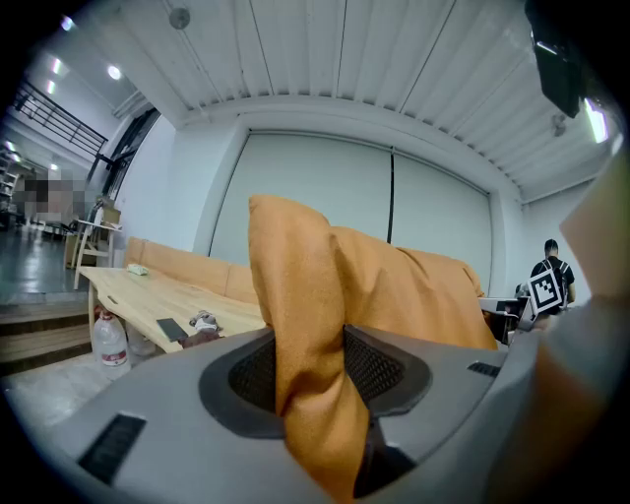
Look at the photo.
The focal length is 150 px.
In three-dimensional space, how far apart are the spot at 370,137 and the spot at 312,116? 0.69 meters
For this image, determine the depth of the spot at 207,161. 1.25 meters
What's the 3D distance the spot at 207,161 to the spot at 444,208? 2.69 meters
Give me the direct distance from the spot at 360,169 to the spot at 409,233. 0.83 meters
